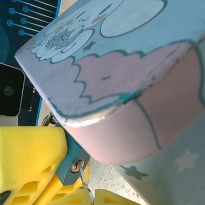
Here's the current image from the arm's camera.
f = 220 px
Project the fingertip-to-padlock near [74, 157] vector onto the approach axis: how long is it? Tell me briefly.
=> Estimated 1.6 cm.
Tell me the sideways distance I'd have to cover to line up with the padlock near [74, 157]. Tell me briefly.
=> 0.9 cm to the left, more or less.
